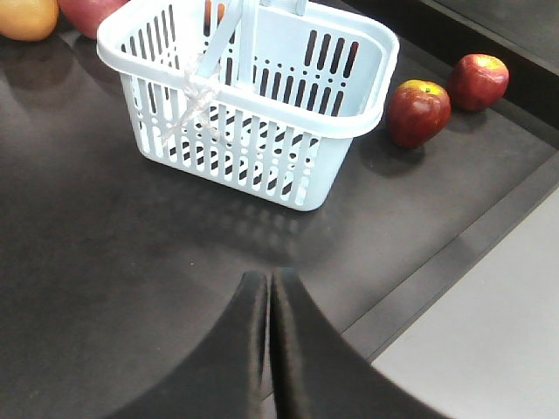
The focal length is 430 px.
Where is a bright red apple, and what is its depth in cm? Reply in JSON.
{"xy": [478, 80], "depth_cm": 58.8}
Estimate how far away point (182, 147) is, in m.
0.485
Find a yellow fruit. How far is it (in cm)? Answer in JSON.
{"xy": [26, 19], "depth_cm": 57.0}
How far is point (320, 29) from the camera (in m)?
0.474
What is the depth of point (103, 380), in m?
0.337
